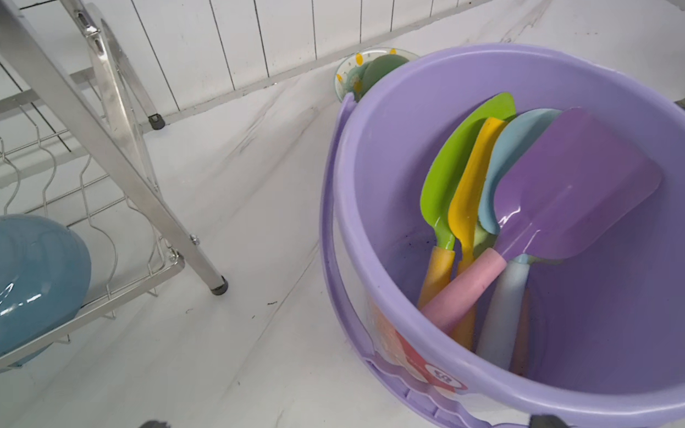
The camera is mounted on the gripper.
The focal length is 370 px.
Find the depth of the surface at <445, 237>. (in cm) 27.7 cm
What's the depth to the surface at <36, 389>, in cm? 28.2 cm
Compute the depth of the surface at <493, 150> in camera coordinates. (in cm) 24.6 cm
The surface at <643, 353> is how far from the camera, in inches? 7.6 in
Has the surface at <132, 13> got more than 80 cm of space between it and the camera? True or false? false
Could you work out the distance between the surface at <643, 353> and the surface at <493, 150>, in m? 0.132 m
